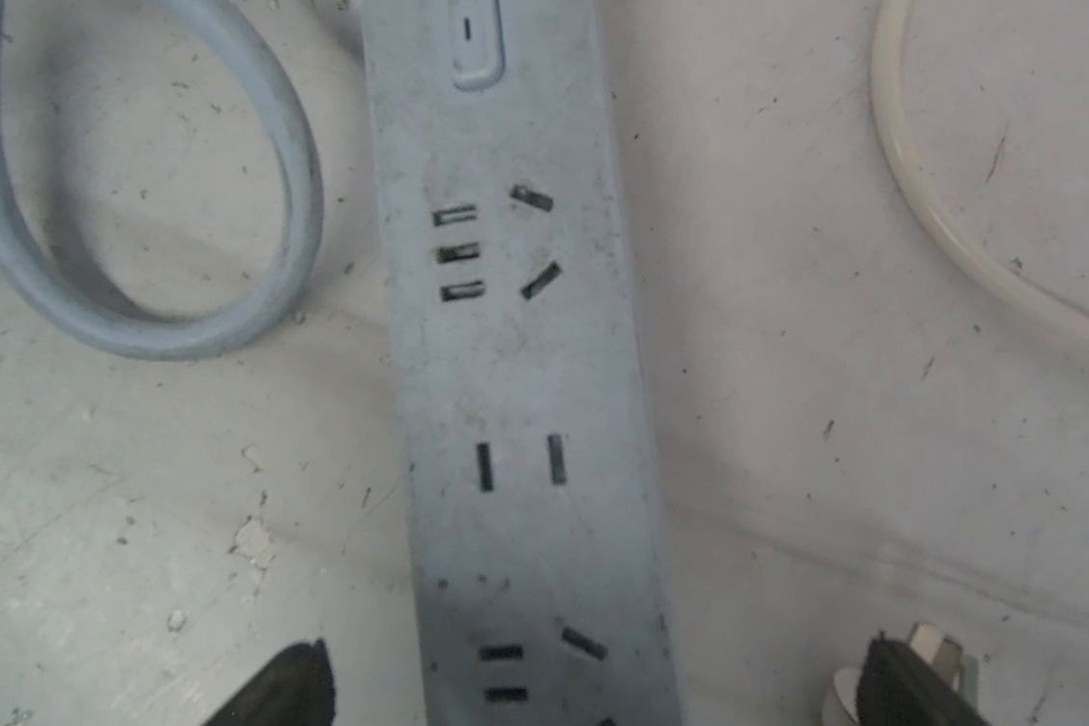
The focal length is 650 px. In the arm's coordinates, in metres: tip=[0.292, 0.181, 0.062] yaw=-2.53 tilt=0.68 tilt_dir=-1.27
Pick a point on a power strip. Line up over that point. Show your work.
Power strip: at (524, 423)
Spot straight below the gripper: (581, 660)
Offset right in the image ≈ -0.011 m
Offset up in the image ≈ 0.035 m
Image right, in the arm's axes = (cos(yaw), sin(yaw)) = (cos(-2.53), sin(-2.53)) = (-0.819, -0.574)
Image up, in the arm's axes = (-sin(yaw), cos(yaw)) = (0.574, -0.819)
Move = offset right × image right + offset up × image up = -0.011 × (-0.819, -0.574) + 0.035 × (0.574, -0.819) = (0.029, -0.022) m
New position = tip + move = (0.292, 0.181) + (0.029, -0.022) = (0.321, 0.159) m
Distance to move = √(0.029² + (-0.022)²) = 0.036 m
Lined up before the move (within 0.02 m)? 0.036 ≥ 0.02, so no
